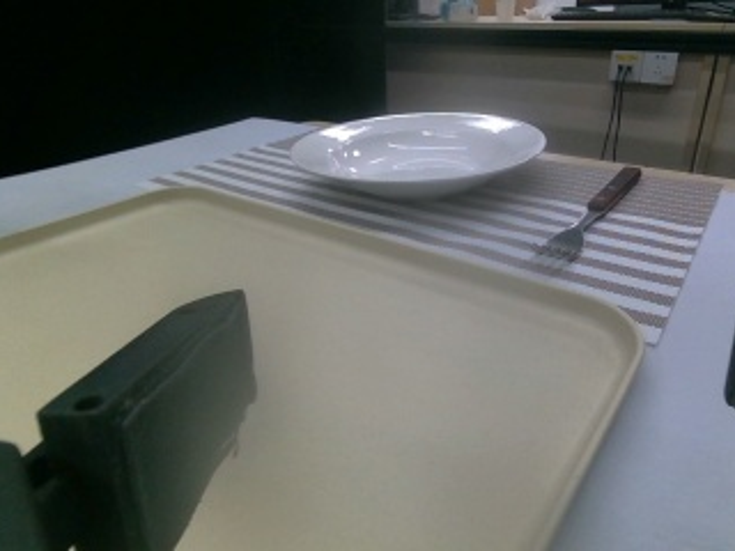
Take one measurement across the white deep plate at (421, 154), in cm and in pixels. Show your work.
True size ≈ 19.0 cm
Edges: (300, 165), (542, 146)
Apparent size = sqrt((542 - 300)^2 + (165 - 146)^2) = 243 px
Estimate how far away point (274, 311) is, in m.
0.256
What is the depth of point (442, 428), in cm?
18.3
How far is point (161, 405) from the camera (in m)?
0.063
